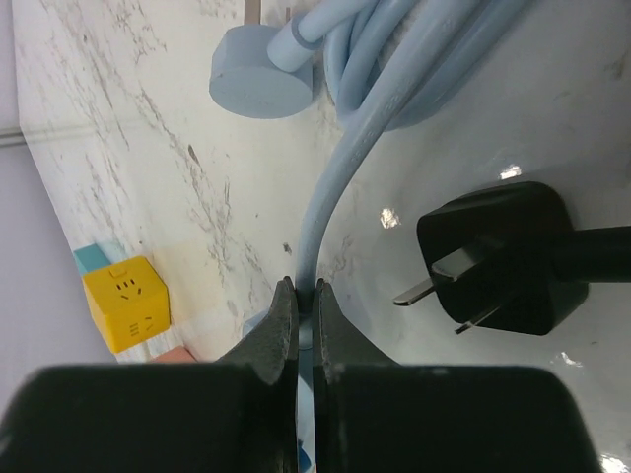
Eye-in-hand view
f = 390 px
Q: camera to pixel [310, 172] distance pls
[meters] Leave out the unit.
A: 0.164
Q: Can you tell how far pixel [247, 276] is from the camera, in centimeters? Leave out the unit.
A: 23.6
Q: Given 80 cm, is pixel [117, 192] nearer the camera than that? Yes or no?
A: yes
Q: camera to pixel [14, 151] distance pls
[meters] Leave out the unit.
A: 0.797
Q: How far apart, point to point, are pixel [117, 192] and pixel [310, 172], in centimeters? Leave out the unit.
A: 30.3
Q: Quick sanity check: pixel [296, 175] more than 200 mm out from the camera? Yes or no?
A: no
